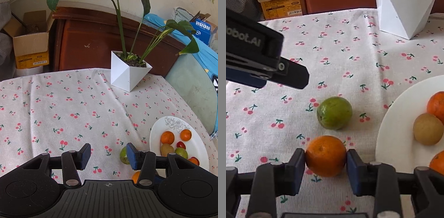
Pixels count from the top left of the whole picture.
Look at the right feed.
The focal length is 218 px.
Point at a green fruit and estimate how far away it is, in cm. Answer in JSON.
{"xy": [335, 113], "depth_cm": 19.3}
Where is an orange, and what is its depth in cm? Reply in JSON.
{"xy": [326, 157], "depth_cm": 13.3}
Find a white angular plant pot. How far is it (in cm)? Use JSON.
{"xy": [404, 5], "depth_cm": 27.0}
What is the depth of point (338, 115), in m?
0.192
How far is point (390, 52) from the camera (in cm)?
28.0
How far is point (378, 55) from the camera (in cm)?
27.4
